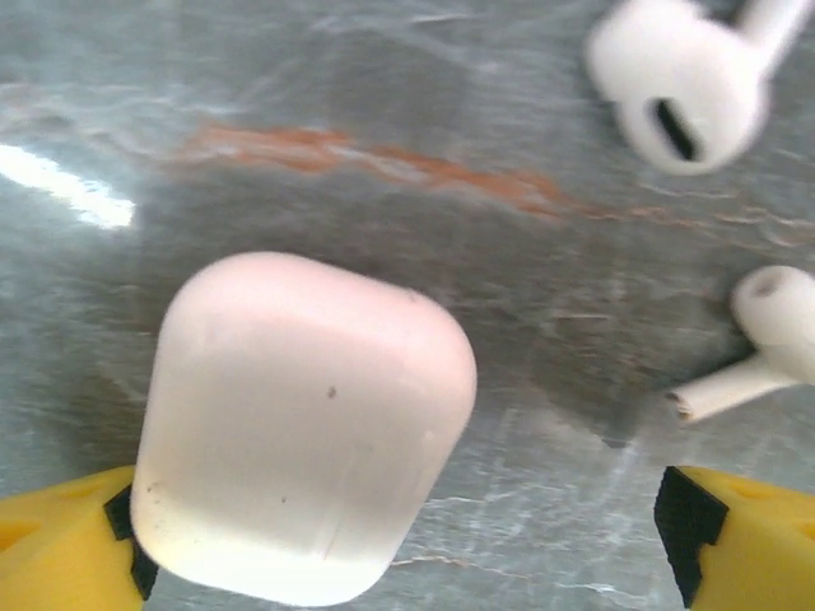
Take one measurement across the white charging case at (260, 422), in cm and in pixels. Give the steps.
Real size ≈ 4.1 cm
Endpoints: (150, 396), (442, 466)
Size in pixels = √((442 - 150)² + (466 - 396)²) = 300 px
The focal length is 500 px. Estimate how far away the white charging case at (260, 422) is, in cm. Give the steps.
Depth = focal length × real size / size in pixels = 500 × 4.1 / 300 = 6.8 cm
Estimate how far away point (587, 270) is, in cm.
7.9
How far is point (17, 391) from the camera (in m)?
0.082
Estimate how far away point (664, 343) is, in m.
0.086
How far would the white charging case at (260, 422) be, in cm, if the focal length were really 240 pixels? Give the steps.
Depth = focal length × real size / size in pixels = 240 × 4.1 / 300 = 3.3 cm
